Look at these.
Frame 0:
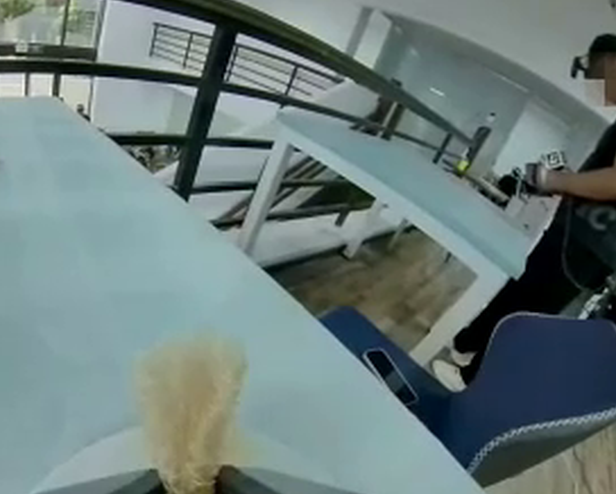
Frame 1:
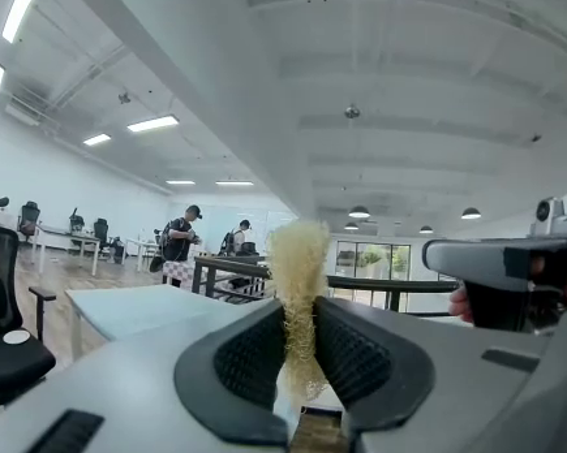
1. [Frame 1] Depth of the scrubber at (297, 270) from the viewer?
10.6 cm
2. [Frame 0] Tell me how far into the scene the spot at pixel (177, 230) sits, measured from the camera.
25.9 cm
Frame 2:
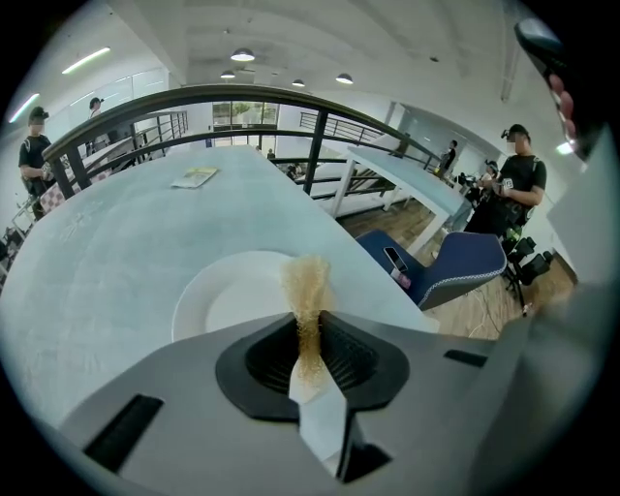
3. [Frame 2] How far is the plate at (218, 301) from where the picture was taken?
12.2 cm
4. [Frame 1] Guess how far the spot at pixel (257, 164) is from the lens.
232.5 cm
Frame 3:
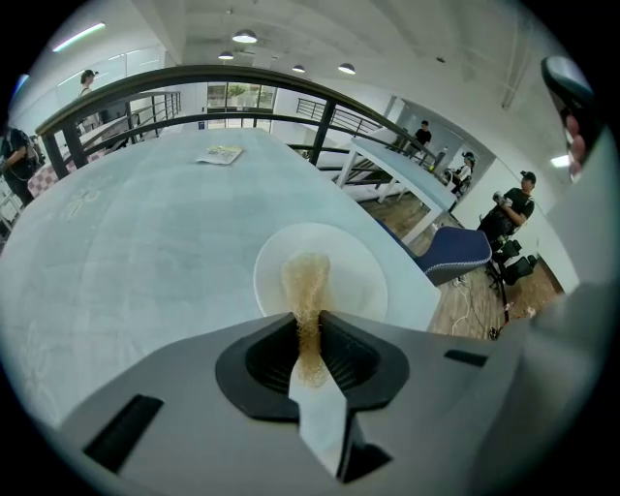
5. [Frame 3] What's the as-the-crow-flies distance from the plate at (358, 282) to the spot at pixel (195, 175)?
31.4 cm
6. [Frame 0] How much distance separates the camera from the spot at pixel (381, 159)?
119.4 cm
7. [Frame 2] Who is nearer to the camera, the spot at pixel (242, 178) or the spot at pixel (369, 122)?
the spot at pixel (242, 178)
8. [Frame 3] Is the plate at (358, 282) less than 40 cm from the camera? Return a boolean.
true
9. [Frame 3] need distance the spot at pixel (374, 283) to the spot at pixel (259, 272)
13.0 cm
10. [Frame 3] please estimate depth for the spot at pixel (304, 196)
24.6 cm
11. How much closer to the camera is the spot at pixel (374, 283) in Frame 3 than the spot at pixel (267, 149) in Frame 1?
232.9 cm
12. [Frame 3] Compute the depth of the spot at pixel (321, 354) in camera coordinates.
9.8 cm
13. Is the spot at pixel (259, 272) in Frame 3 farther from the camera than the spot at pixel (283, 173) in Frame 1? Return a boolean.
false
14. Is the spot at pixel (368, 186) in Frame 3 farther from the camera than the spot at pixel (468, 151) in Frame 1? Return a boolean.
false
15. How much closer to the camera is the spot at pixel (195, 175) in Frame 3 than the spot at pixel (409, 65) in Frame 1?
155.4 cm
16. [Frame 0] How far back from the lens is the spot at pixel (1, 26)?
348.0 cm
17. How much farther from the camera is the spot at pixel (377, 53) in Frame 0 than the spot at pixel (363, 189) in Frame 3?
359.6 cm
